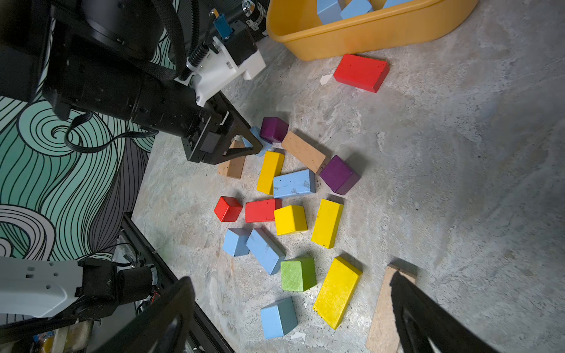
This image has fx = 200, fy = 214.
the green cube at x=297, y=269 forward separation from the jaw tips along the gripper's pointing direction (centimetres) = 9.5
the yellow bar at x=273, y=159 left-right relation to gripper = left
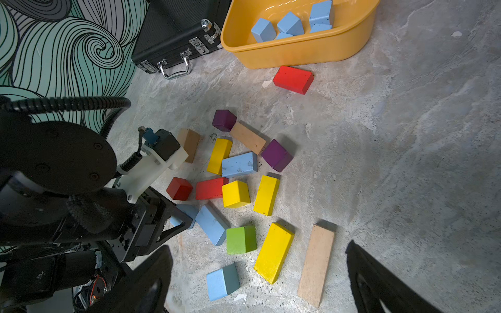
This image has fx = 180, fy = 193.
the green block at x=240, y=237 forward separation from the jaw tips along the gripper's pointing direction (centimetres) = 10.1
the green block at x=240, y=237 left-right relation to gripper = left
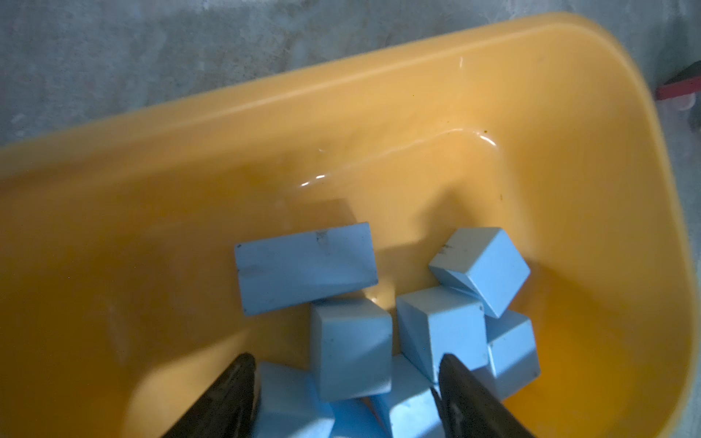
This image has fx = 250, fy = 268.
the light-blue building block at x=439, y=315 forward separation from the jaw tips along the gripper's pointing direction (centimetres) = 2.0
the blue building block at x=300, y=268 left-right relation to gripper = left
